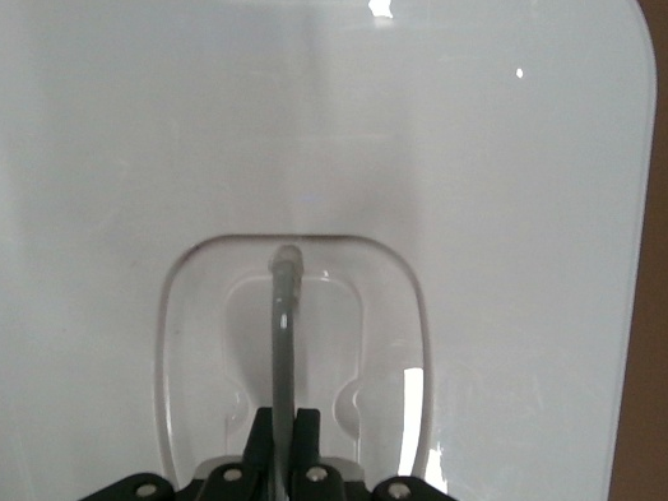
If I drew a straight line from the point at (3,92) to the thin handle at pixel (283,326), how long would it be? 11.5 centimetres.
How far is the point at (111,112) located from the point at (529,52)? 13.0 centimetres.
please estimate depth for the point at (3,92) 15.2 centimetres.
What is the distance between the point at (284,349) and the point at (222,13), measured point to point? 10.5 centimetres.
